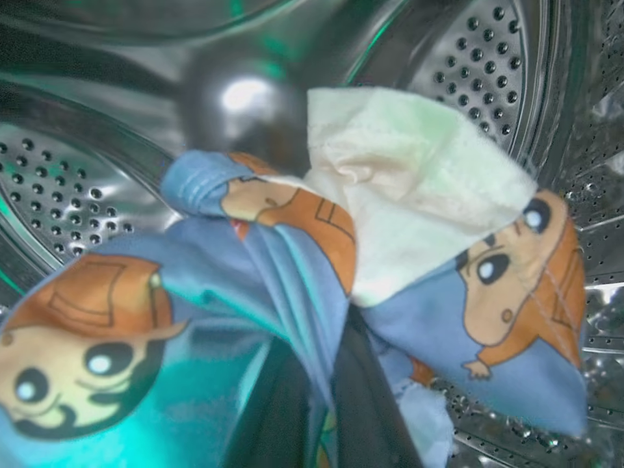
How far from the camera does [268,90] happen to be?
9.81 inches

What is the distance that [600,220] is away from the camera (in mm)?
218

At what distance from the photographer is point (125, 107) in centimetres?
24.9

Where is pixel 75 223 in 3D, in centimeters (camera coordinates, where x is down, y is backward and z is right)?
(-1.0, -29.3, -21.0)

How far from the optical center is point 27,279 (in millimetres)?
296

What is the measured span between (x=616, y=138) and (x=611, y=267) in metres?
0.091

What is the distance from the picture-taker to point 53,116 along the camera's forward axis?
24.9 cm

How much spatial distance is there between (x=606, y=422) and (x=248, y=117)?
31.7 cm

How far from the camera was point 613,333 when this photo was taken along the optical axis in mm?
194

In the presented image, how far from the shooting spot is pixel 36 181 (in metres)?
0.275

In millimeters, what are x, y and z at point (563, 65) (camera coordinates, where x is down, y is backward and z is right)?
(-131, -231, 196)

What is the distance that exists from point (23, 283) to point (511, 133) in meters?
0.453

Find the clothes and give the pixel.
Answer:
(278, 260)

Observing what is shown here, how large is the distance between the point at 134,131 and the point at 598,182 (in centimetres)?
35.9

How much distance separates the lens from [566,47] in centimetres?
22.5
